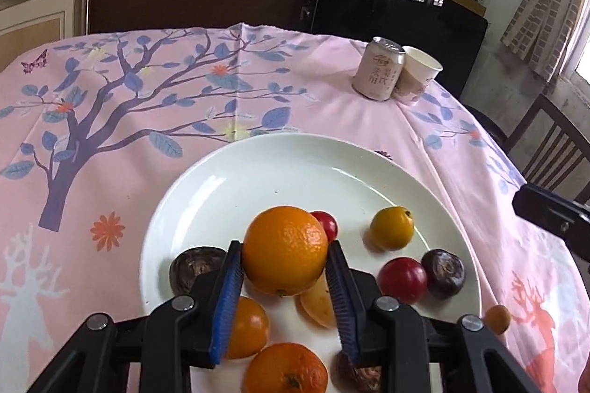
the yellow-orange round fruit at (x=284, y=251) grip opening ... 33 millimetres
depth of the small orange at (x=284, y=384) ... 114 millimetres
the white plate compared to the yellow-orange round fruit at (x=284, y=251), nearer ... The yellow-orange round fruit
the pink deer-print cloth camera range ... 205 millimetres
